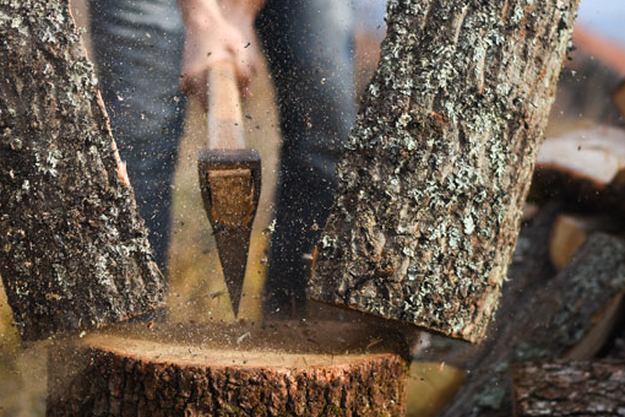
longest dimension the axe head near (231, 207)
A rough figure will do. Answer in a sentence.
In real life, the axe head near (231, 207) is about 16 cm long.
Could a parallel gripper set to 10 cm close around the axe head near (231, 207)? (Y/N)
Y
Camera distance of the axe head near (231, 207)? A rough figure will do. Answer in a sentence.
The axe head near (231, 207) appears at a camera distance of 112 cm.
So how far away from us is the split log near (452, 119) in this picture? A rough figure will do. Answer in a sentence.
The split log near (452, 119) appears at a camera distance of 108 cm.
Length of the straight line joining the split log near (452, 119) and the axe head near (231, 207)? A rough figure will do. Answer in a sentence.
A string stretched from the split log near (452, 119) to the axe head near (231, 207) would measure 23 cm.
